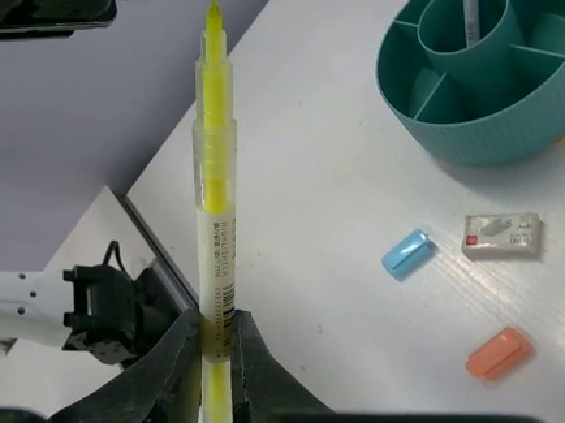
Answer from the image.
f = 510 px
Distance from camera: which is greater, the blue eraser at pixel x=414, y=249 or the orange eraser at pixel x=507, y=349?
the blue eraser
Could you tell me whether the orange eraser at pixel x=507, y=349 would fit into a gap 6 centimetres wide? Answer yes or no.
yes
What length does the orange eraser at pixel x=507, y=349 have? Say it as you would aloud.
five centimetres
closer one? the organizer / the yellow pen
the yellow pen
